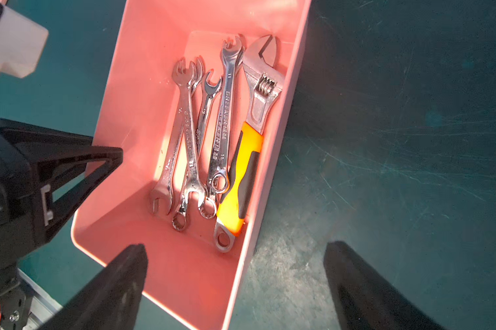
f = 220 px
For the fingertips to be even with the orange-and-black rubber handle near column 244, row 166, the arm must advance 119 mm.
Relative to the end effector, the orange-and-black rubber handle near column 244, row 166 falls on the right.
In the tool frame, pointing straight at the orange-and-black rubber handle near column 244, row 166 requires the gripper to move down.
